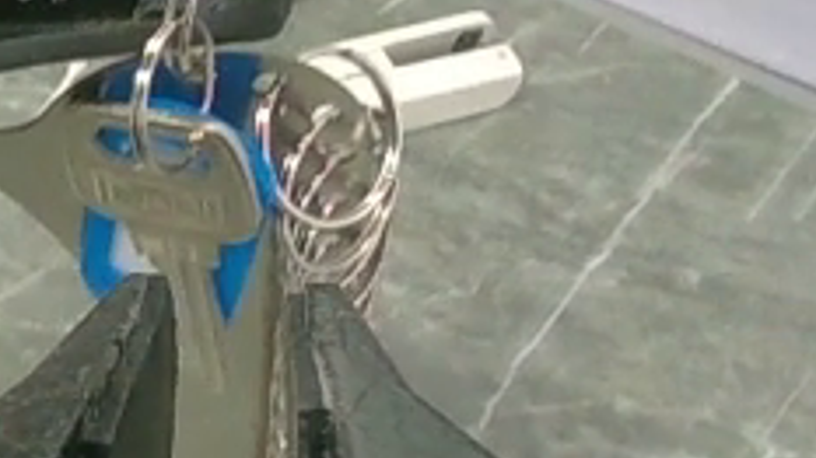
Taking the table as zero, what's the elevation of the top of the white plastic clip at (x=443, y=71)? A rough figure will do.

~3 cm

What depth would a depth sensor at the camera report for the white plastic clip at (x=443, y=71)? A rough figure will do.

~59 cm

